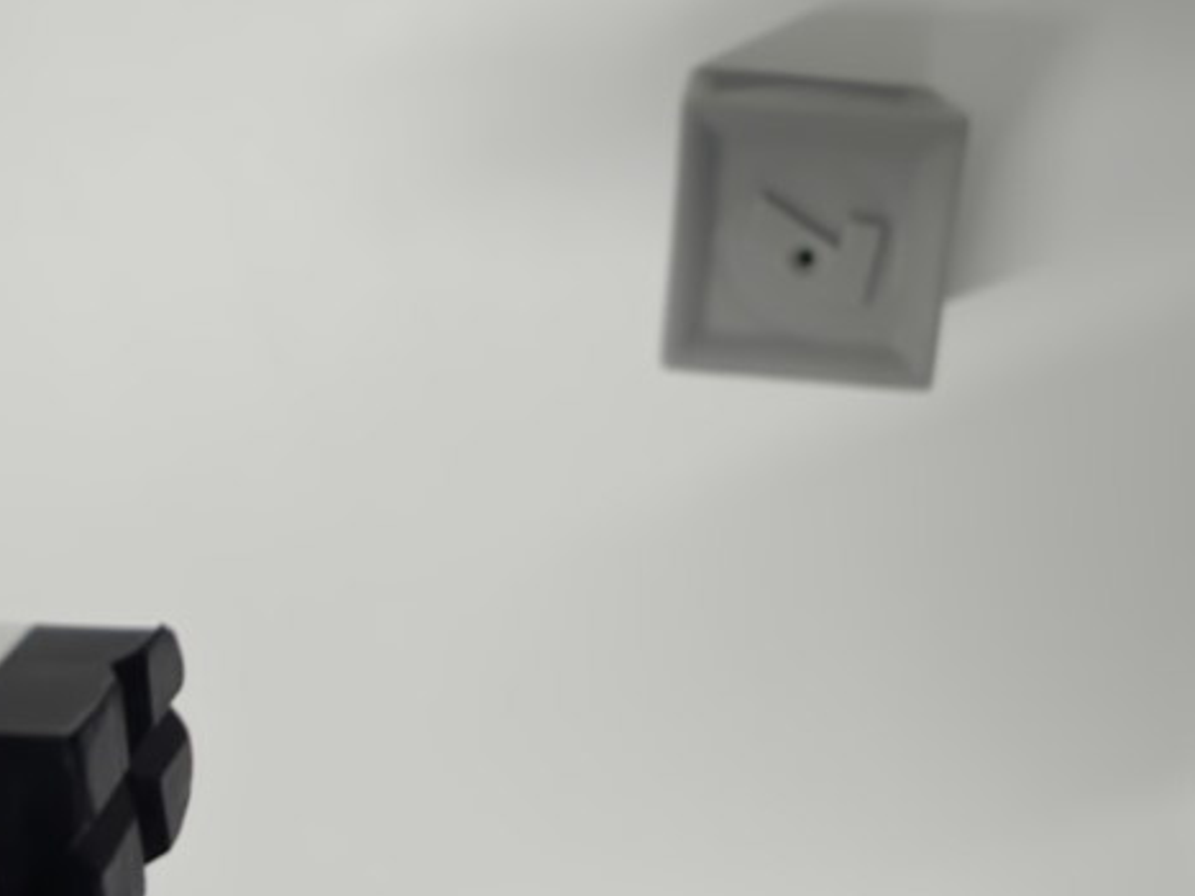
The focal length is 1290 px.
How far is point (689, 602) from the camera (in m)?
0.325
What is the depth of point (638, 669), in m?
0.331
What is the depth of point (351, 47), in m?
0.287
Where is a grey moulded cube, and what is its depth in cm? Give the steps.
Location: (820, 183)
Opposite edges: (677, 214), (950, 238)
Span in pixels = √((950 - 677)² + (238 - 214)²) = 274 px
Actual span ≈ 5.2 cm
Distance from the camera = focal length × actual span / span in pixels = 1290 × 5.2 / 274 = 24.5 cm
